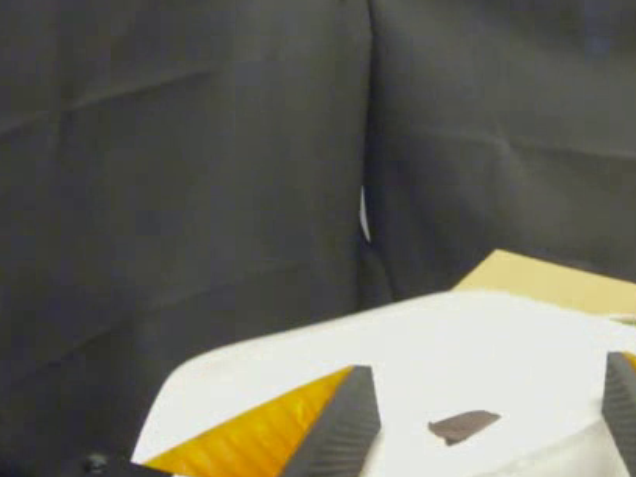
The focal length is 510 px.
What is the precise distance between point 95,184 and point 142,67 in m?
0.219

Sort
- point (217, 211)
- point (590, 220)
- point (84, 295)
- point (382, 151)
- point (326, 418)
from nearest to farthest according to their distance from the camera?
1. point (326, 418)
2. point (590, 220)
3. point (84, 295)
4. point (217, 211)
5. point (382, 151)

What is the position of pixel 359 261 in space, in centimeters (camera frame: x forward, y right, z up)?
(115.9, 9.4, -5.9)

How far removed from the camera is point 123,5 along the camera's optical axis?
66.6 cm

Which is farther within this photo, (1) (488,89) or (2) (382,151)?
(2) (382,151)

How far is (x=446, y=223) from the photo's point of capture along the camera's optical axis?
0.955m

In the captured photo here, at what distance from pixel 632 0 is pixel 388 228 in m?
0.716

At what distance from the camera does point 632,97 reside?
58.5 centimetres

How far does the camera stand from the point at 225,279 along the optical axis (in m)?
0.962

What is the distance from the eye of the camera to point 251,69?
0.837 metres

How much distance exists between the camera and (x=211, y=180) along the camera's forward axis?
875mm

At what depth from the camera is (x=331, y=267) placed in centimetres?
110.1

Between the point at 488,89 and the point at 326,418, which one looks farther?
the point at 488,89

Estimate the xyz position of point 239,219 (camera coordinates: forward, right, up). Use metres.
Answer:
(0.934, -0.149, 0.037)

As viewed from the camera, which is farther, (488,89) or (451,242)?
(451,242)

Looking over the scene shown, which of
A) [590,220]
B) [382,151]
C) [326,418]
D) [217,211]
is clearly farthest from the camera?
[382,151]

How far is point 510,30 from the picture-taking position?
69.0cm

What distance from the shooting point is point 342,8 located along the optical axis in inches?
34.68

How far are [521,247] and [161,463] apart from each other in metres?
0.855

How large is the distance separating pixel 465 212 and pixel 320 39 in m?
0.470

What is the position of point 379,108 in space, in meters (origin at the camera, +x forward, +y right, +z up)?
(0.962, 0.118, 0.295)

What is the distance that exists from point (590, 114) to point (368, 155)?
1.613 ft

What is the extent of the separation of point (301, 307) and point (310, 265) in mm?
111
